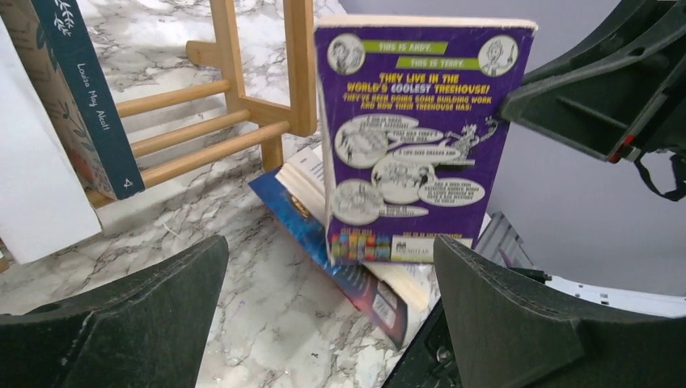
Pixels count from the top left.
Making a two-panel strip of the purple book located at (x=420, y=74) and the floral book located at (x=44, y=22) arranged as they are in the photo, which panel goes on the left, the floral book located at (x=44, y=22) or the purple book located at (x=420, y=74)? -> the floral book
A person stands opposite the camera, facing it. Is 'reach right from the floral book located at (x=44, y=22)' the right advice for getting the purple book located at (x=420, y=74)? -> no
